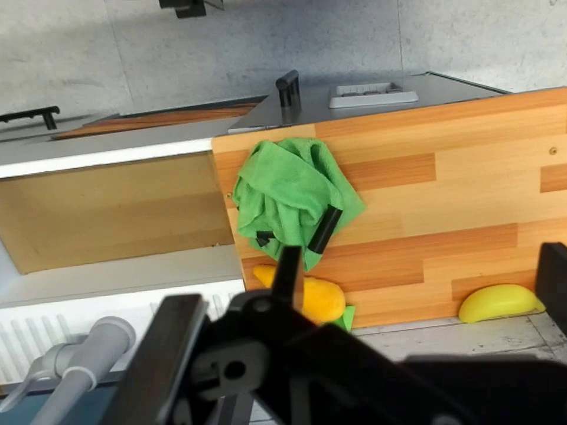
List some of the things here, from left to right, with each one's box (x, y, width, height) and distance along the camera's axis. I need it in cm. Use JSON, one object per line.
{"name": "green cloth", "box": [232, 138, 133, 132], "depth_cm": 40.4}
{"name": "yellow toy banana", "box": [253, 265, 93, 58], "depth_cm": 46.5}
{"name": "yellow toy banana", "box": [458, 284, 88, 39], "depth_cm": 47.5}

